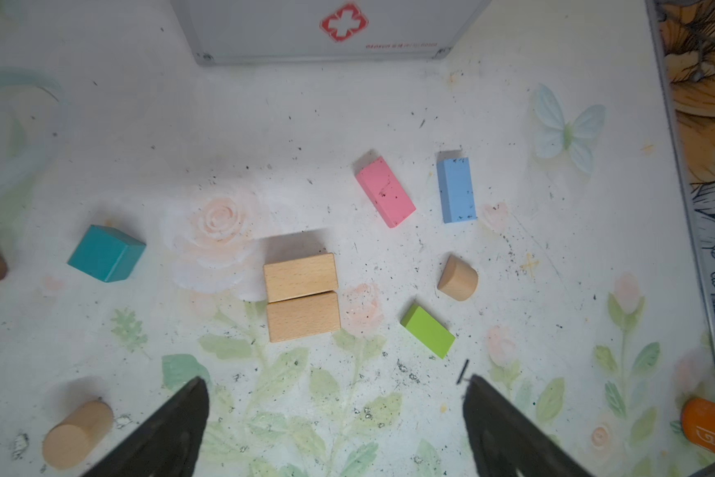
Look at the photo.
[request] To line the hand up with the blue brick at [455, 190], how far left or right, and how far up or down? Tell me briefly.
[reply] Approximately 0.122m right and 0.002m up.
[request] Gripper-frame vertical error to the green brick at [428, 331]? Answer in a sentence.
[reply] It's 0.108m down.
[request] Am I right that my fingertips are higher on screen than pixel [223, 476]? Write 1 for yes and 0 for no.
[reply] 1.
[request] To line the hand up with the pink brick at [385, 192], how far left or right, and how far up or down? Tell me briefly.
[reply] Approximately 0.048m right and 0.005m up.
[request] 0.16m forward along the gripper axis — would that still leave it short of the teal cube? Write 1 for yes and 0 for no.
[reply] 0
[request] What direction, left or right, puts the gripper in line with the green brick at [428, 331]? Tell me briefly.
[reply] Confirmed: right.
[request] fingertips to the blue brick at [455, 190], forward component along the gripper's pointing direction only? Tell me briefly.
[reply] Still 0.207m.
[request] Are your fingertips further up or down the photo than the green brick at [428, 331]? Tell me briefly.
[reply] The fingertips are further down in the photo.
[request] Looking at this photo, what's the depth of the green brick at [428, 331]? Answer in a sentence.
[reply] Its depth is about 0.268m.
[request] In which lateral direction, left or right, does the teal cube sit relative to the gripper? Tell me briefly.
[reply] Going by the photo, left.
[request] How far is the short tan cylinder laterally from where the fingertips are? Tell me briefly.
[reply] Just about 0.121m right.
